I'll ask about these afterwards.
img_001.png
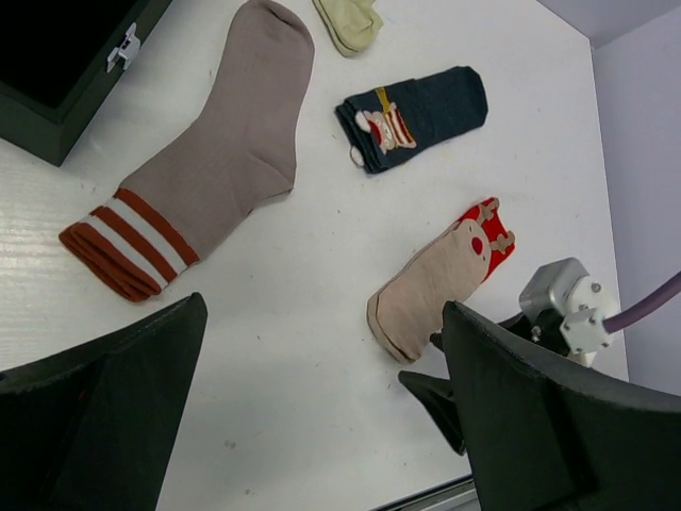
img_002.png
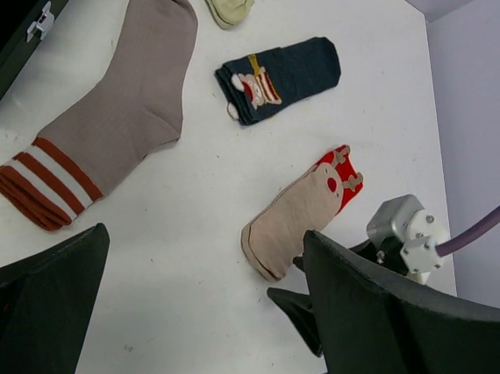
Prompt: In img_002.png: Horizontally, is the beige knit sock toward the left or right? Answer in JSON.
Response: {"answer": "left"}

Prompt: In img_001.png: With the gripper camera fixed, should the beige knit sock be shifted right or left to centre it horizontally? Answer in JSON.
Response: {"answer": "right"}

